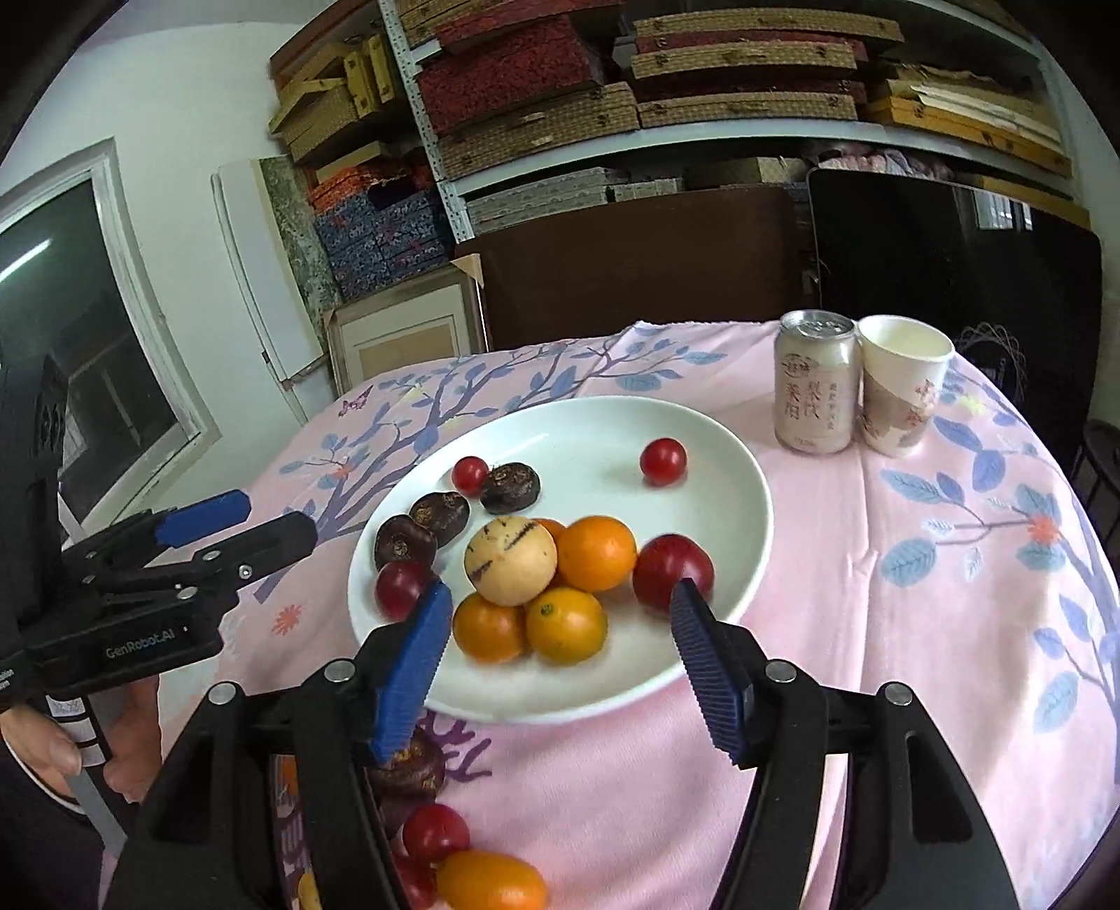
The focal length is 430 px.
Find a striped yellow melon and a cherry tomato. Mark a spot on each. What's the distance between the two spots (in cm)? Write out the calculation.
Striped yellow melon: at (512, 564), depth ≈ 17.2 cm
Cherry tomato: at (436, 831), depth ≈ 12.3 cm
Difference in the image plane ≈ 10.9 cm
Depth difference = 17.2 - 12.3 = 4.9 cm
Distance = sqrt(difference in the image plane^2 + depth difference^2) = sqrt(10.9^2 + 4.9^2) = 12.0 cm
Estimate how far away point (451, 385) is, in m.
0.51
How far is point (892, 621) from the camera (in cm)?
15.7
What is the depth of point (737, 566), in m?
0.19
